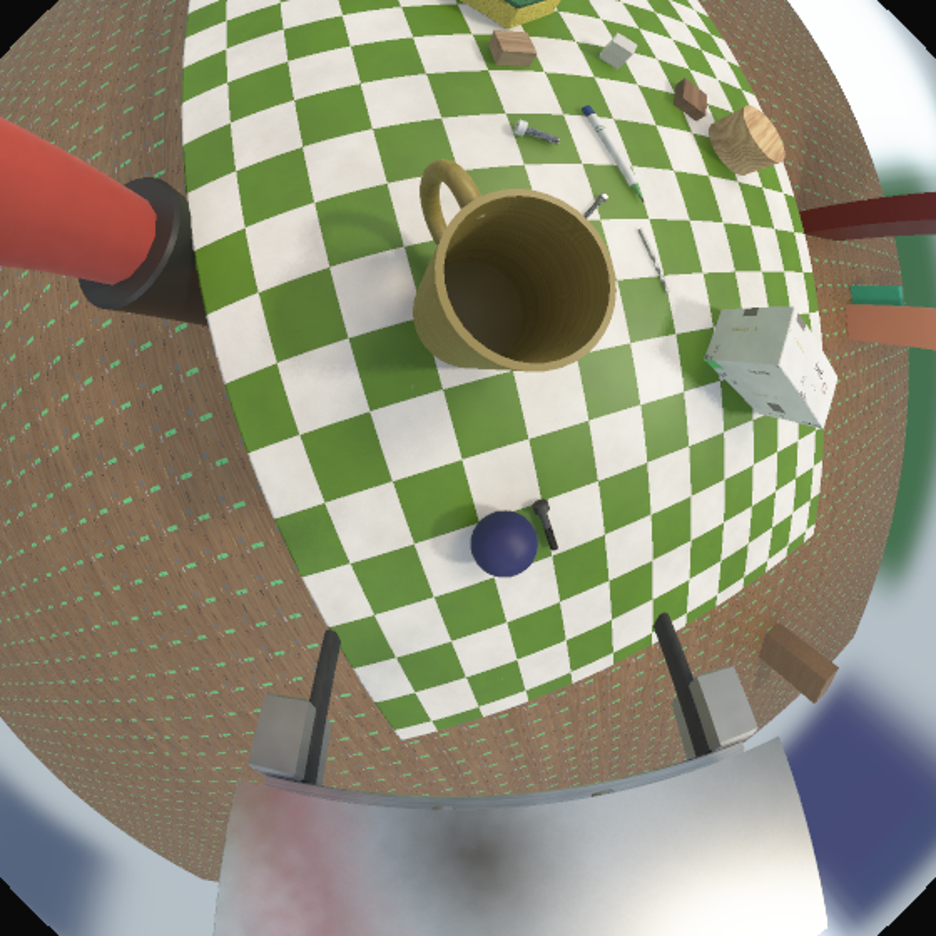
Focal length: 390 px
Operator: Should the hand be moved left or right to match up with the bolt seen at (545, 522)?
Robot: right
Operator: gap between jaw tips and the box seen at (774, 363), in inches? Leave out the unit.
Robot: 9.5
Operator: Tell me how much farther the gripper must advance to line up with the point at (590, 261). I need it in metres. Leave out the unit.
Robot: 0.090
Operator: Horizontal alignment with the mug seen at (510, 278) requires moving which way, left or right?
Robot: right
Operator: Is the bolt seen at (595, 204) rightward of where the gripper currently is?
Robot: Yes
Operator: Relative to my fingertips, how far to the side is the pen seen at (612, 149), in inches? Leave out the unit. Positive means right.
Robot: 3.9
